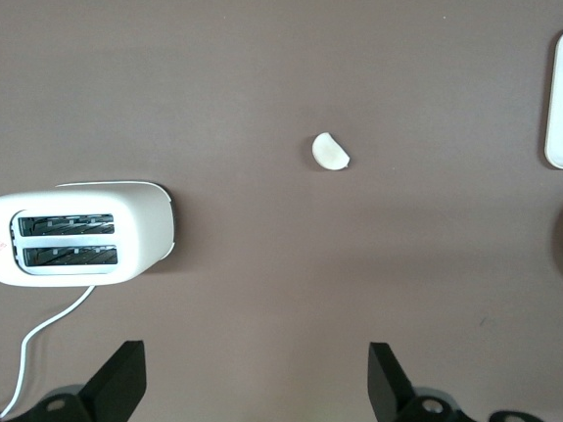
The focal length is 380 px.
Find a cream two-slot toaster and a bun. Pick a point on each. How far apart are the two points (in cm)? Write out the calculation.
Cream two-slot toaster: pixel (72, 232), depth: about 53.9 cm
Bun: pixel (331, 152), depth: about 60.6 cm
Difference across the image: about 39.8 cm
Depth difference = 60.6 - 53.9 = 6.7 cm
Distance = sqrt(difference across the image^2 + depth difference^2) = sqrt(39.8^2 + 6.7^2) = 40.4 cm
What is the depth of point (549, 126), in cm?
60.4
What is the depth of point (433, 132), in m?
0.616
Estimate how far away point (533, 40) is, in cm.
59.0
